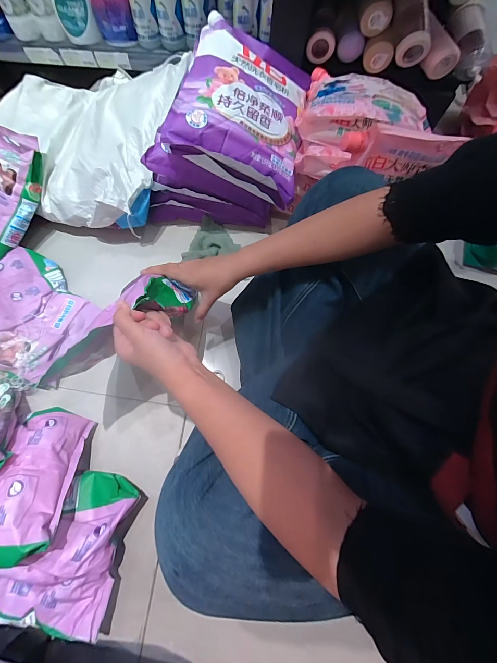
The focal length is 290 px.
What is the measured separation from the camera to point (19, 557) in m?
0.39

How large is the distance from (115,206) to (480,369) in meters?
0.66

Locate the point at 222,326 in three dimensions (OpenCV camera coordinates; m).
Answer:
(-0.059, -0.020, 0.619)

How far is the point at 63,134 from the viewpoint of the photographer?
0.63m

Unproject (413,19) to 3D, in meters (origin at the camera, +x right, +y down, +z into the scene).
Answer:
(0.357, -0.684, 0.582)

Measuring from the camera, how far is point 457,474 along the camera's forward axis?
31.6 cm

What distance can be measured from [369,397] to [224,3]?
0.92 m

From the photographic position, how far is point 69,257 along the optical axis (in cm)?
68.9

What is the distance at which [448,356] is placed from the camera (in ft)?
1.31

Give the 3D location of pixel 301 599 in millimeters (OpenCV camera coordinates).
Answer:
(45, 240, 304)

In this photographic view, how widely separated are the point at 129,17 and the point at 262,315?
0.81m

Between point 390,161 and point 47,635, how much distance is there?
88.8 centimetres

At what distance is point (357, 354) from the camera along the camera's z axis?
17.51 inches

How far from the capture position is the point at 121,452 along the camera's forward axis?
0.54 m

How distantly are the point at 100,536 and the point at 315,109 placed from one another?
78.1 cm

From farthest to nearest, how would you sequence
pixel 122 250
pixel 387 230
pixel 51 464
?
pixel 122 250 → pixel 51 464 → pixel 387 230

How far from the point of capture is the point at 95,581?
1.495ft

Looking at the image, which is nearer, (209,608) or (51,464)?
(209,608)

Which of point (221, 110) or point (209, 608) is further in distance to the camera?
point (221, 110)

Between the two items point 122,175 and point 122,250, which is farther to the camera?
point 122,250

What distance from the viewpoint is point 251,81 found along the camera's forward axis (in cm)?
52.6

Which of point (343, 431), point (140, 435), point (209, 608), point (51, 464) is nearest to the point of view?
point (209, 608)

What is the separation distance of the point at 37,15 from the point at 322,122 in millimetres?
792
